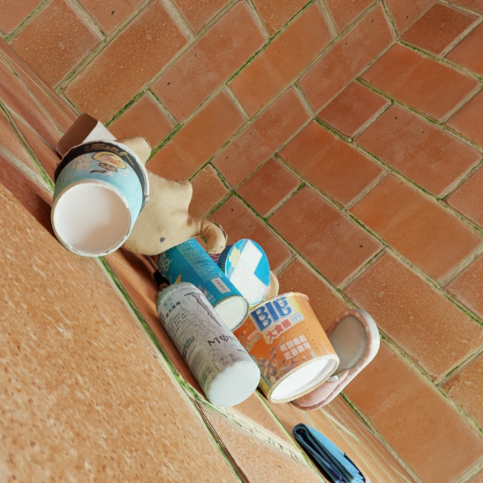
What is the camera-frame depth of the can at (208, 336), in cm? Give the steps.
Edges: (172, 284), (243, 401)
True size across the line of sight ~ 14.4 cm
Size in the image = sqrt((243 - 172)**2 + (401 - 284)**2) = 137 px
Focal length ~ 620 px
Distance = focal length * true size / size in the image = 620 * 14.4 / 137 = 65.2 cm
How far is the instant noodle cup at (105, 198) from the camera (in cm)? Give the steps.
Edges: (99, 140), (99, 256)
True size across the line of sight ~ 12.1 cm
Size in the image = 256 - 140 = 116 px
Distance = focal length * true size / size in the image = 620 * 12.1 / 116 = 64.7 cm
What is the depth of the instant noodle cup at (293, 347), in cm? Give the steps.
Edges: (263, 301), (309, 393)
True size across the line of sight ~ 15.6 cm
Size in the image = sqrt((309 - 263)**2 + (393 - 301)**2) = 103 px
Distance = focal length * true size / size in the image = 620 * 15.6 / 103 = 93.9 cm
